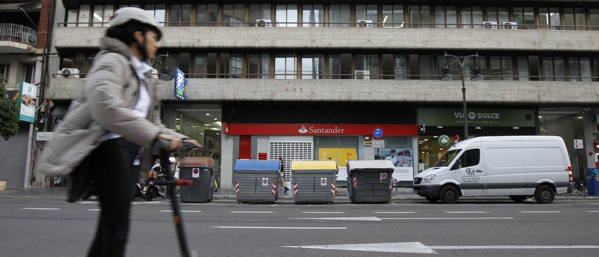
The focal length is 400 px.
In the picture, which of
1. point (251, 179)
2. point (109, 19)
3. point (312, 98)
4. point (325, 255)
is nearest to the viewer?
point (109, 19)

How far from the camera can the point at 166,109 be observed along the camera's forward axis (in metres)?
23.0

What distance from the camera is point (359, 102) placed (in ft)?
72.6

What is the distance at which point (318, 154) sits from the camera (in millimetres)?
22266

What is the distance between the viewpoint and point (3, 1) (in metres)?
23.1

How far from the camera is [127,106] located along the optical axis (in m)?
2.18

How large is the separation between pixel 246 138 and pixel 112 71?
2042 cm

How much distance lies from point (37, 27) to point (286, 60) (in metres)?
15.0

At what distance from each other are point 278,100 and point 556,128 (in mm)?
17783

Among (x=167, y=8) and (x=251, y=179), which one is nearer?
(x=251, y=179)

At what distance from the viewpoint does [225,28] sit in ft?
72.8

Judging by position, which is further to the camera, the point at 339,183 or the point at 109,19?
the point at 339,183

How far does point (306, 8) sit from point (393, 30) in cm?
536

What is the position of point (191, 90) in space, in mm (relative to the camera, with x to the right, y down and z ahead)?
(-5950, -2069, 21766)

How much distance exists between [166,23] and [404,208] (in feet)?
59.6

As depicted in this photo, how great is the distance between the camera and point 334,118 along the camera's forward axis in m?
22.5

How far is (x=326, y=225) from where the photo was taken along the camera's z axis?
729 centimetres

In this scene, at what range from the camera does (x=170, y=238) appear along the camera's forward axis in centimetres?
574

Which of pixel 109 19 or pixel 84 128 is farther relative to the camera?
pixel 109 19

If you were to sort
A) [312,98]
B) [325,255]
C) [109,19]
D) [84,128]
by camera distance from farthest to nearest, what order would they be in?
[312,98] > [325,255] > [109,19] > [84,128]

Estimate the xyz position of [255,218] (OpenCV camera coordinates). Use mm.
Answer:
(-953, 1952, 8633)

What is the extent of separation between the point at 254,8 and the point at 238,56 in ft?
10.3

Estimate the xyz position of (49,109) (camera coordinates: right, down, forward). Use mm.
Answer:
(-14018, -1064, 22250)
